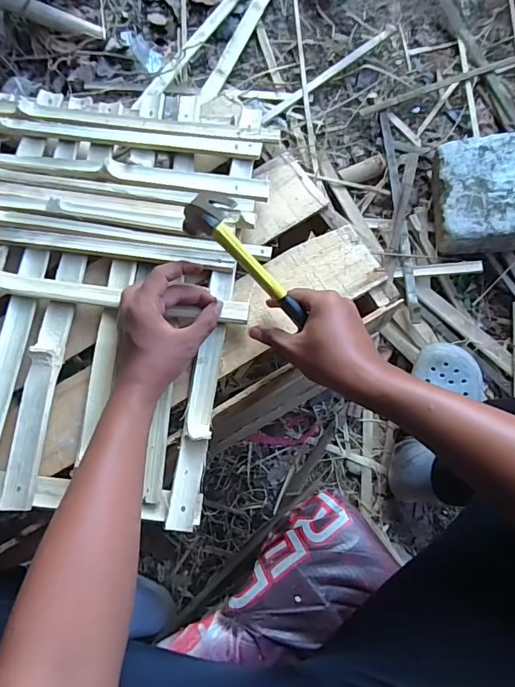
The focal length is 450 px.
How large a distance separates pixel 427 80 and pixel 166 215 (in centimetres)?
77.4

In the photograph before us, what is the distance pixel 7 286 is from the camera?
1.640 feet

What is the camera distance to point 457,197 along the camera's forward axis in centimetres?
82.1

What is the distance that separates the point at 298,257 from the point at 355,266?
0.07 metres

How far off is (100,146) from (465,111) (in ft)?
2.56

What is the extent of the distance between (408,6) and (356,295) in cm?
90.4

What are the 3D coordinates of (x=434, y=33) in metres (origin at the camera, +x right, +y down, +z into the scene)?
(0.387, -0.679, 1.020)

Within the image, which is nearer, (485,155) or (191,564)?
(191,564)

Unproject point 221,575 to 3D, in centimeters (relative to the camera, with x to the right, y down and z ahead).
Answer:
(-5.9, 38.2, 72.7)

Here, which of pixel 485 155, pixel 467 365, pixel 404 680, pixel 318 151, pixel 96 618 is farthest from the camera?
pixel 318 151

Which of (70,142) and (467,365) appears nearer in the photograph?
(70,142)

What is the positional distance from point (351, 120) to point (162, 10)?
495mm

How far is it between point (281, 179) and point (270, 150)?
2.01 inches

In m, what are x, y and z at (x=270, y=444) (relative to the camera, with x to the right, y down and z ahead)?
(0.023, 0.182, 0.804)

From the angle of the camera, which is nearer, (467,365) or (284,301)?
(284,301)

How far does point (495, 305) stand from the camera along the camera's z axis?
875mm

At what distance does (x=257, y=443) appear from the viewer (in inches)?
31.61

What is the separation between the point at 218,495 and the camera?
0.78 m

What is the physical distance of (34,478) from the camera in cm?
45.9

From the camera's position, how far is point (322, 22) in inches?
40.62

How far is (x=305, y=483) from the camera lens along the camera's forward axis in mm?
796

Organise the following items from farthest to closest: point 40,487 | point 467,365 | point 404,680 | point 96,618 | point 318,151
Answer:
point 318,151, point 467,365, point 40,487, point 404,680, point 96,618

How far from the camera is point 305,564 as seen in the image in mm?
536
